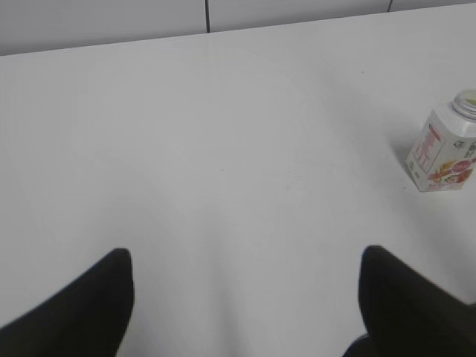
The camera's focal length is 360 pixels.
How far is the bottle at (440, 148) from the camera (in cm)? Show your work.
Actual size ≈ 9.8 cm
Opposite edges: (440, 105), (440, 190)
Apparent size = 190 − 105 = 85 px
Distance = focal length × actual size / apparent size = 360 × 9.8 / 85 = 41.5 cm
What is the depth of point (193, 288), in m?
0.366
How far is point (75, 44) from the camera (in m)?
0.700
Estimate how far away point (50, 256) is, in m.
0.397
